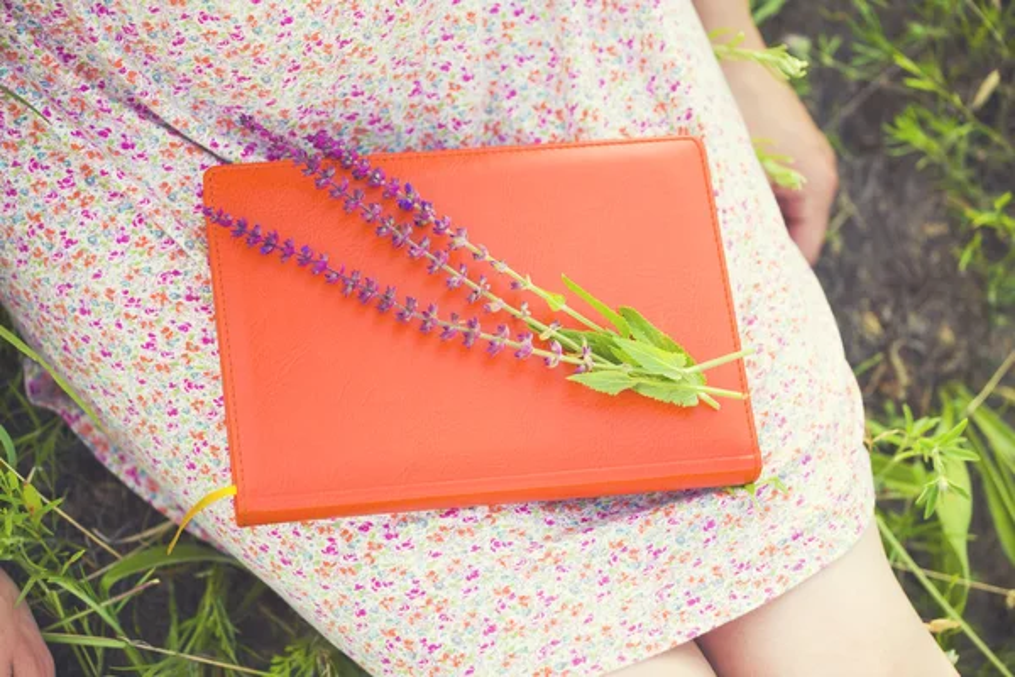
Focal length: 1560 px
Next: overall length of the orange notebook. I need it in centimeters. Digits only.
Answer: 20.9
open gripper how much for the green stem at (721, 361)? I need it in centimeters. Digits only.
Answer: 0.3
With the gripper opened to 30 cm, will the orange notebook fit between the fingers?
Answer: Yes.
